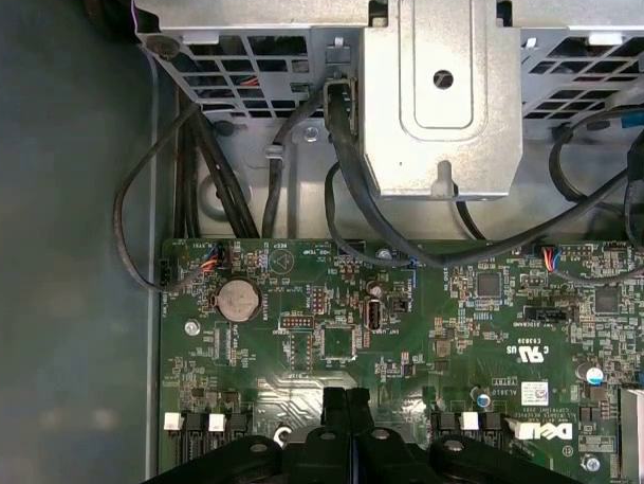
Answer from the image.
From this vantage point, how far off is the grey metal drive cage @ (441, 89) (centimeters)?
Around 12.7 centimeters.

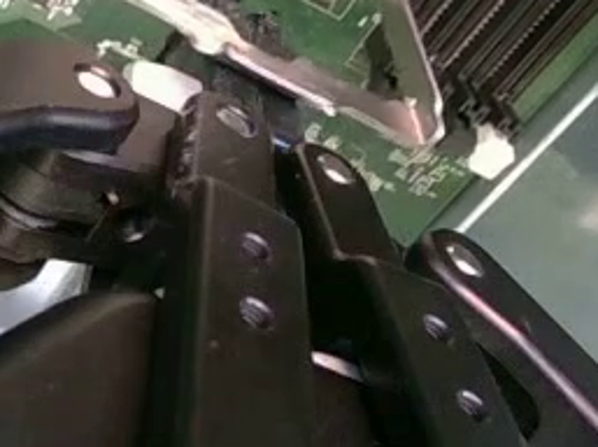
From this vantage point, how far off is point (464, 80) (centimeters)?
Around 20.9 centimeters.

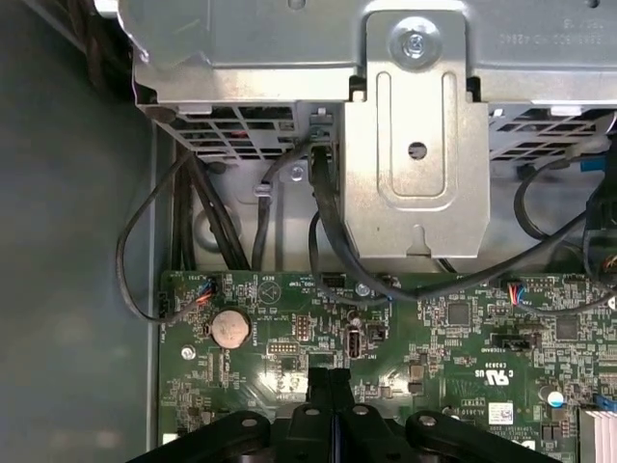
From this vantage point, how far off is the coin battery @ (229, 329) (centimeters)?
Around 20.1 centimeters.

